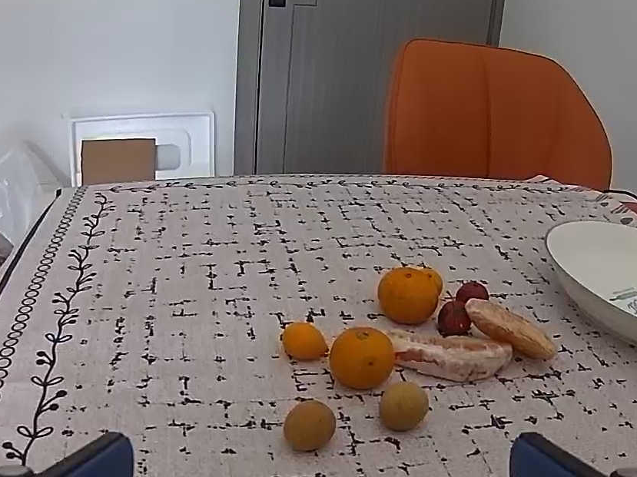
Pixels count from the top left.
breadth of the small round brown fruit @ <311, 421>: 2.7 centimeters
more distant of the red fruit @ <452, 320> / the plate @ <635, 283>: the plate
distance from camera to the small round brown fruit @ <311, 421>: 28.9 centimeters
